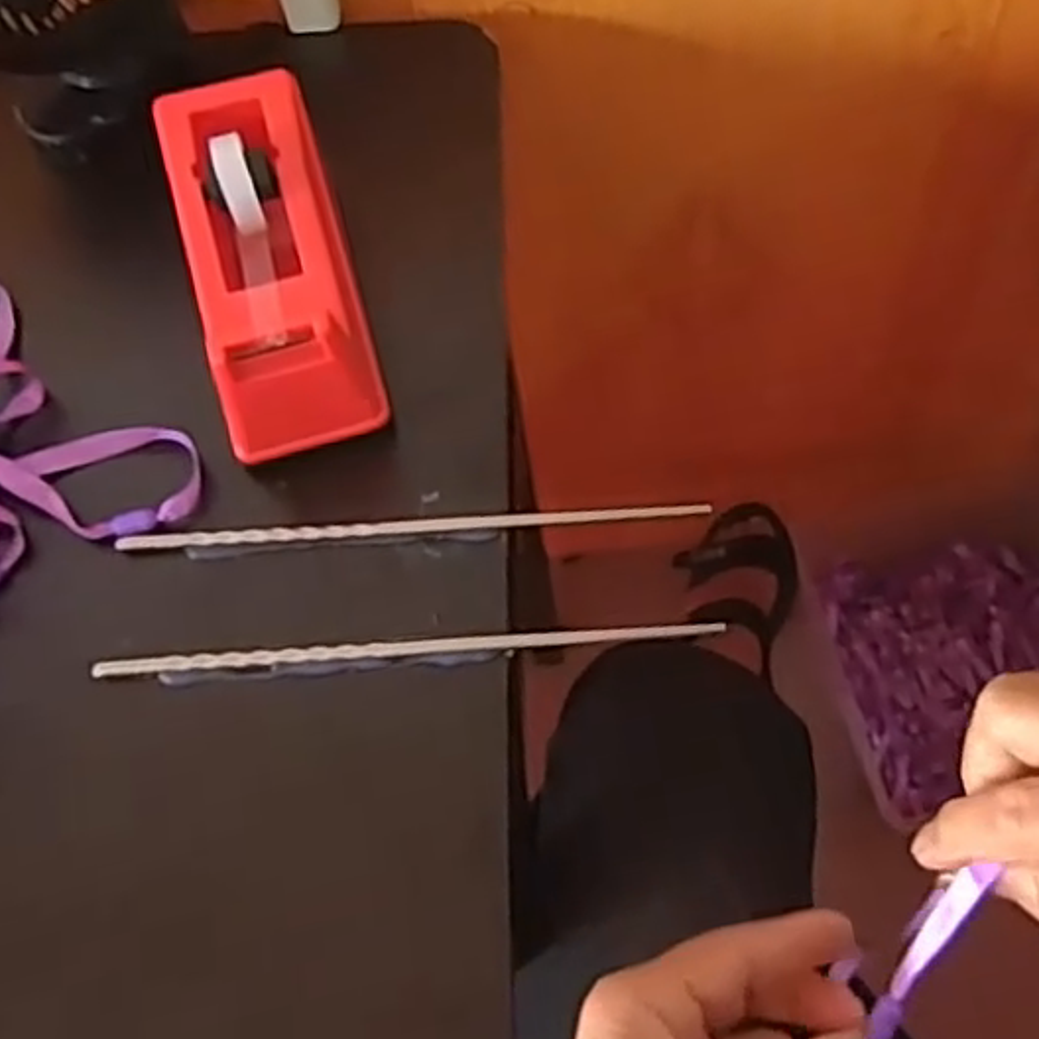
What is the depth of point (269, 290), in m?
0.423
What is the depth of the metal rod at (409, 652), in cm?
40.4
